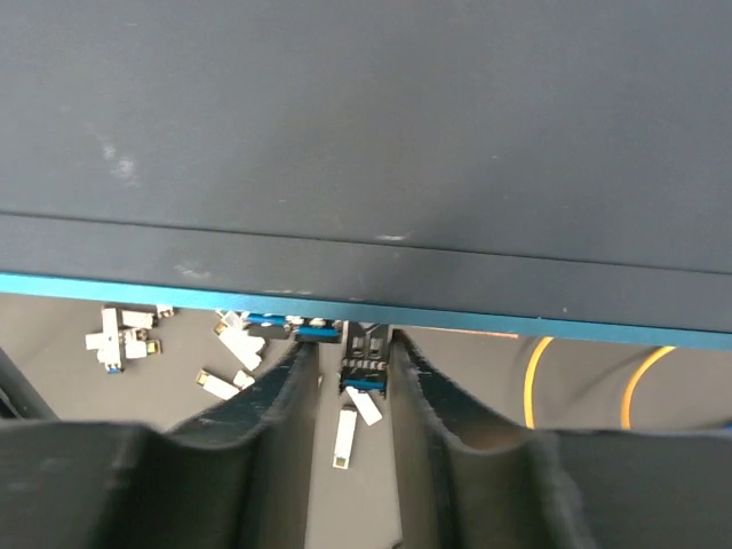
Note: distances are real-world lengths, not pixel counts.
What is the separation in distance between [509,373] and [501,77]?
343 millimetres

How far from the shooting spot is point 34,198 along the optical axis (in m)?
0.12

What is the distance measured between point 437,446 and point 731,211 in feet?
0.35

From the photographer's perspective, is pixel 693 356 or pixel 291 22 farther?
pixel 693 356

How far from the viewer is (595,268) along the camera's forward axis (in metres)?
0.12

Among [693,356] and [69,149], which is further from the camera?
[693,356]

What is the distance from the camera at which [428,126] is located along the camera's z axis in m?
0.12

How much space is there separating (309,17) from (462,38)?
0.04 m

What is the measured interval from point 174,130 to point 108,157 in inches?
0.74

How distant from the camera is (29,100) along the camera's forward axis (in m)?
0.12

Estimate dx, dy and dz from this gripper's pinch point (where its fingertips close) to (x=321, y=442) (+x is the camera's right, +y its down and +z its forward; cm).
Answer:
(-3.7, 13.2, 26.7)

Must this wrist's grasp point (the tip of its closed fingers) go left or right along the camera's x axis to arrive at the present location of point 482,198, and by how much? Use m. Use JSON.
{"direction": "right", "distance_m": 0.034}

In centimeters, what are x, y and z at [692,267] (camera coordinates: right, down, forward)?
(8.6, -0.3, 11.7)

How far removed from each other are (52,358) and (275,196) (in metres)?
0.43

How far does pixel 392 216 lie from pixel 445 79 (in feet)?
0.12

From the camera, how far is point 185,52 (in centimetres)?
11.5

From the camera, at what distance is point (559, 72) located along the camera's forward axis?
0.378 feet

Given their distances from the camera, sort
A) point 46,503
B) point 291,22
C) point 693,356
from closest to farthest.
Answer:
point 46,503, point 291,22, point 693,356

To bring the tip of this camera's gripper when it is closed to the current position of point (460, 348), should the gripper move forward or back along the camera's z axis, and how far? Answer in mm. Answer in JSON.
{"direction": "forward", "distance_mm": 265}

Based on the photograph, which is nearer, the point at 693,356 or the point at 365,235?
the point at 365,235

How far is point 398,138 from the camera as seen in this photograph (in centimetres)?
11.6

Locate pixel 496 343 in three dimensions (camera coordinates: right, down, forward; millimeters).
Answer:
(120, 60, 412)

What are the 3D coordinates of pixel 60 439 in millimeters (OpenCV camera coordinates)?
(-23, 12, 33)

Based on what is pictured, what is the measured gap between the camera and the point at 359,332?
13.2 cm

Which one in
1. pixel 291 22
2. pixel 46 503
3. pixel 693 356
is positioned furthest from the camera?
pixel 693 356

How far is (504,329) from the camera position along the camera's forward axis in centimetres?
11.8

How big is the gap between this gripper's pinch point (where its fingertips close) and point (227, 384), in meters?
0.30
